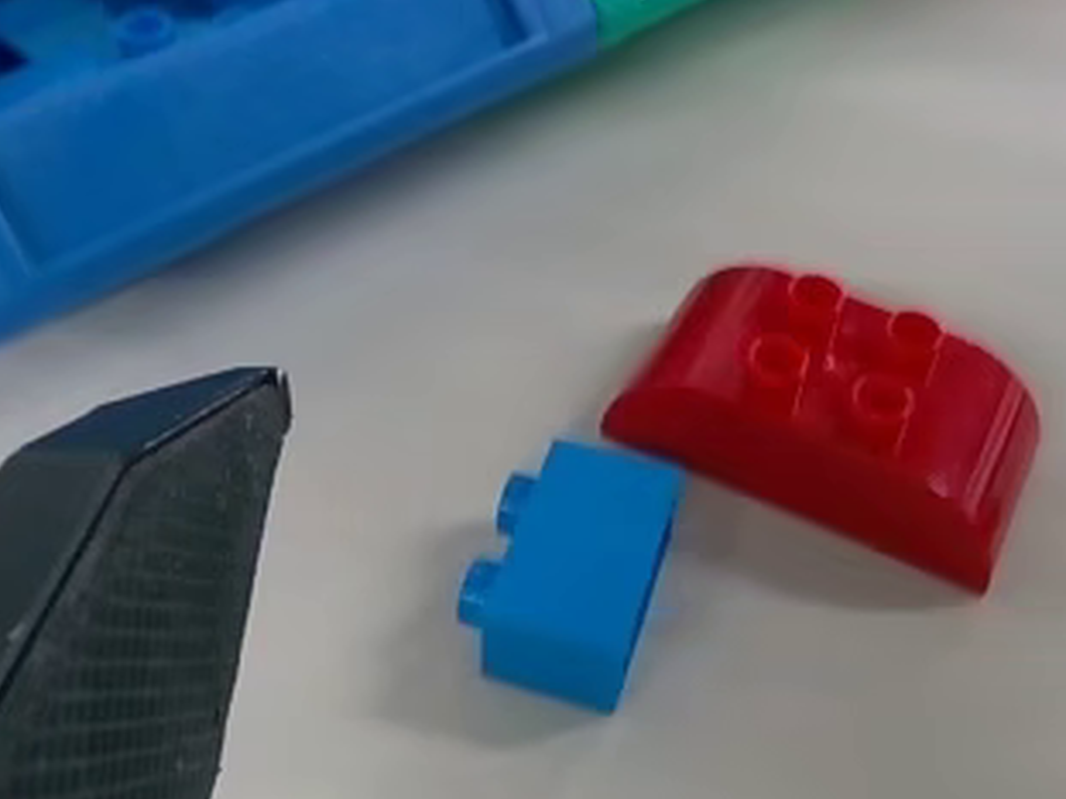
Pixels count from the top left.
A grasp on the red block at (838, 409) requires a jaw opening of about 0.03 metres.
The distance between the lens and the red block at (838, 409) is 0.20 metres.
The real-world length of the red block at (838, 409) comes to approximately 0.06 metres.
